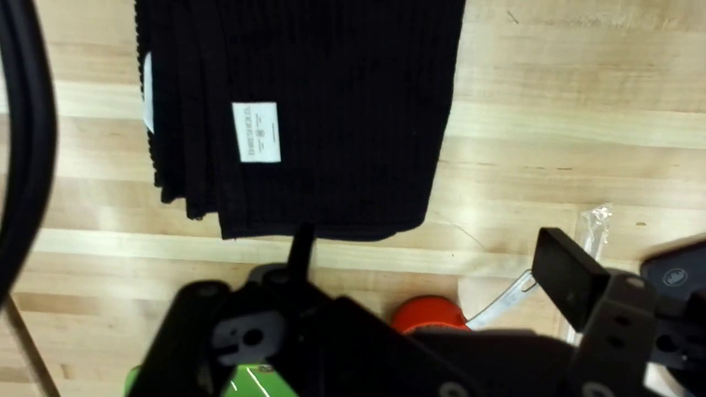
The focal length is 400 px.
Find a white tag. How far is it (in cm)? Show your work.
Position in the image: (256, 113)
Endpoints: (254, 103), (258, 162)
Span in pixels = √((258 - 254)² + (162 - 103)²) = 59 px
True span ≈ 4.0 cm
Distance = focal length × true span / span in pixels = 400 × 4.0 / 59 = 27.1 cm
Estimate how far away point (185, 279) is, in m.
0.379
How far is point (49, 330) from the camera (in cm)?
42.1
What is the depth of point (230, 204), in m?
0.293
